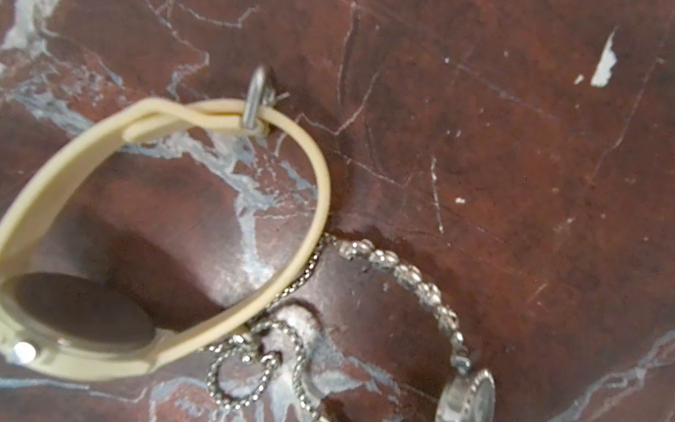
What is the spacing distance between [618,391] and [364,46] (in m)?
0.111

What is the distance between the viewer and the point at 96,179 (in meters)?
0.125

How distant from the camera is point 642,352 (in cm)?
10.3

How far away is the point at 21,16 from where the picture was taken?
0.125 meters

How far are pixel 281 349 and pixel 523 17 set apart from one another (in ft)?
0.340

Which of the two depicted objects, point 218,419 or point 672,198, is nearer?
point 672,198

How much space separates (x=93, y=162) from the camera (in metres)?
0.112

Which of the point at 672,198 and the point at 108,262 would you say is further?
the point at 108,262

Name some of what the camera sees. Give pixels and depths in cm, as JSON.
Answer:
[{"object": "beige watch", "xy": [83, 322], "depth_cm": 10.5}, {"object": "silver watch", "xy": [464, 415], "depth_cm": 9.9}]

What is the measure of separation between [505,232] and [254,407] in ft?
0.269

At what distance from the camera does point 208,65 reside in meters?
0.118

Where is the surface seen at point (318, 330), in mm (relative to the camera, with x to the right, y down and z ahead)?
(-4, 30, 118)

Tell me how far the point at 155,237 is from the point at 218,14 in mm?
56

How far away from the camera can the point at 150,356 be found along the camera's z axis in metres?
0.105

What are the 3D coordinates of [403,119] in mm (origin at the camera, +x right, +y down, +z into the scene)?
(18, -22, 110)

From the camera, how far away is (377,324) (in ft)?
0.378

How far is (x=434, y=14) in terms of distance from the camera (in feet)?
0.349
